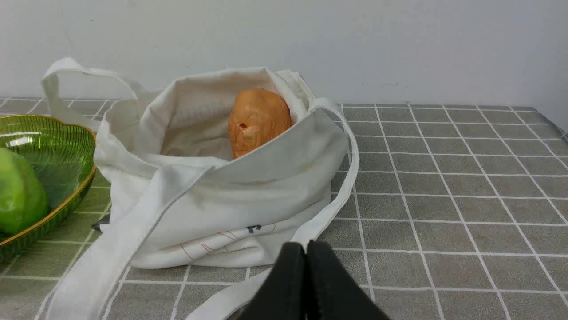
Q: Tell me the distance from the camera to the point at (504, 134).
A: approx. 52 centimetres
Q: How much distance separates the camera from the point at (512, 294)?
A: approx. 32 centimetres
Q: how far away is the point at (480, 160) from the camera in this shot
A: approx. 47 centimetres
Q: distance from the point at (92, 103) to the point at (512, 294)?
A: approx. 55 centimetres
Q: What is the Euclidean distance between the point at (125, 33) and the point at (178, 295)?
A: approx. 37 centimetres
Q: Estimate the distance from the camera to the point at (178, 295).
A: approx. 30 centimetres
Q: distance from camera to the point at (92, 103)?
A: approx. 57 centimetres
